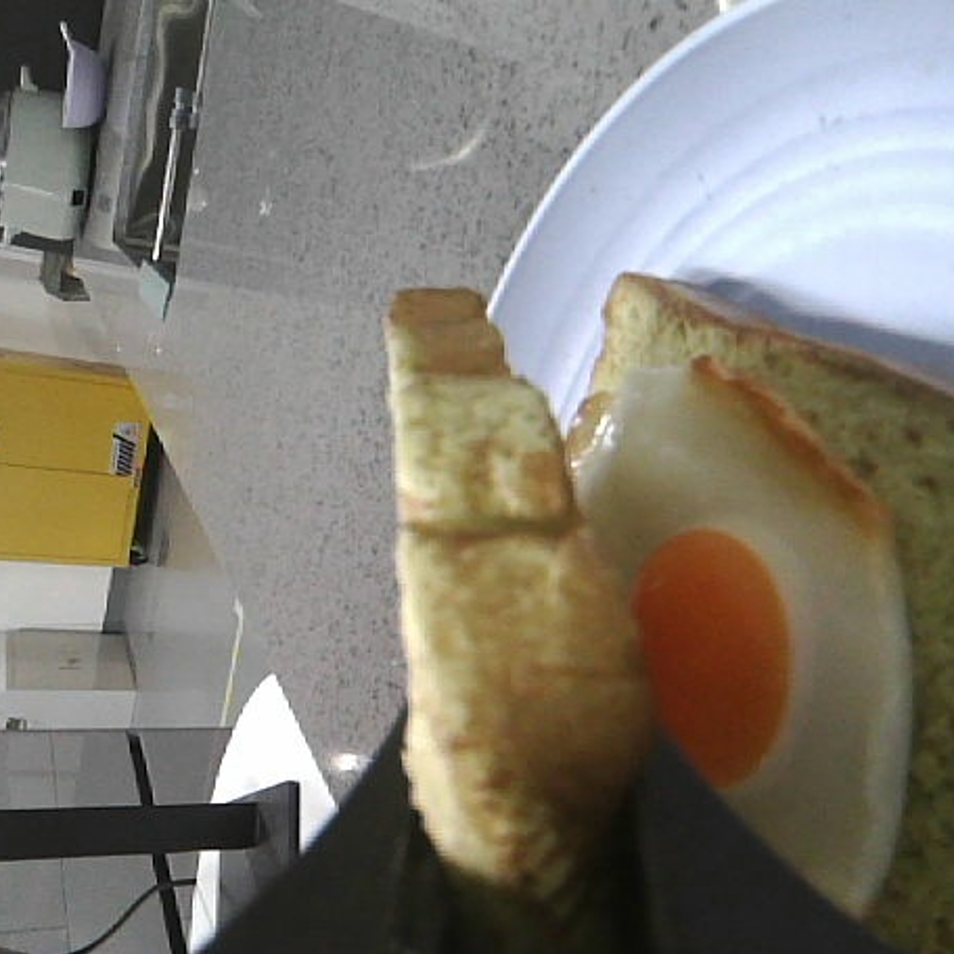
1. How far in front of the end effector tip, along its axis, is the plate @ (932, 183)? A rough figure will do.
7 centimeters in the pointing direction.
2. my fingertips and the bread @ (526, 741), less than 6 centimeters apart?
Yes
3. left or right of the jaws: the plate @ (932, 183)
I'd say right.
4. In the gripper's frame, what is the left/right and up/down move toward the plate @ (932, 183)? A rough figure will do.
Move the gripper 6 centimeters to the right and 6 centimeters up.
